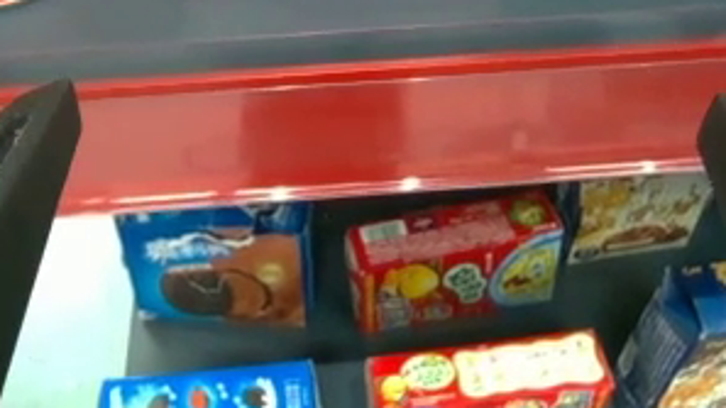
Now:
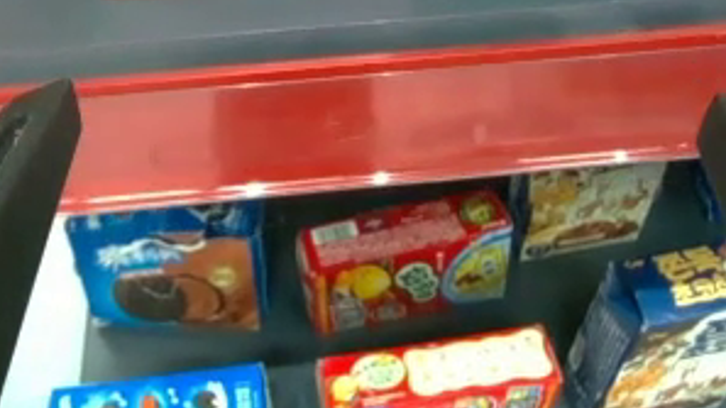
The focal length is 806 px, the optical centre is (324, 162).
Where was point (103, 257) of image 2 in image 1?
[152, 251]
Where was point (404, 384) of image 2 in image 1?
[454, 385]
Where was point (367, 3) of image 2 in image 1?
[457, 3]
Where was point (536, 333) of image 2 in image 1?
[587, 338]
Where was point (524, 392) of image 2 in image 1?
[575, 396]
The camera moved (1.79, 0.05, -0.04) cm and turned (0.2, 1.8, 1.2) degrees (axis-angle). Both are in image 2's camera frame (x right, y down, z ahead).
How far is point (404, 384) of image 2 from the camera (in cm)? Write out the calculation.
Match in image 1: (454, 385)
Lens distortion: small
With the camera's turn undone = (454, 385) rotated by (-0.2, -1.8, -1.2) degrees = (433, 384)
Shift in x = 433 - 404 = 29 px
Pixels from centre = 433 - 324 = 109 px
Depth = (focal length * move right - pixels from centre * move ahead) / shift = (806 * 1.79 - 109 * (-0.04)) / 29 = (1442.74 - (-4.36)) / 29 = 1447.1 / 29 = 49.9 cm
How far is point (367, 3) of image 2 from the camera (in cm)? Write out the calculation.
Match in image 1: (457, 3)
Lens distortion: small
With the camera's turn undone = (457, 3) rotated by (-0.2, -1.8, -1.2) degrees = (428, 4)
Shift in x = 428 - 367 = 61 px
Pixels from centre = 428 - 324 = 104 px
Depth = (focal length * move right - pixels from centre * move ahead) / shift = (806 * 1.79 - 104 * (-0.04)) / 61 = (1442.74 - (-4.16)) / 61 = 1446.9 / 61 = 23.7 cm
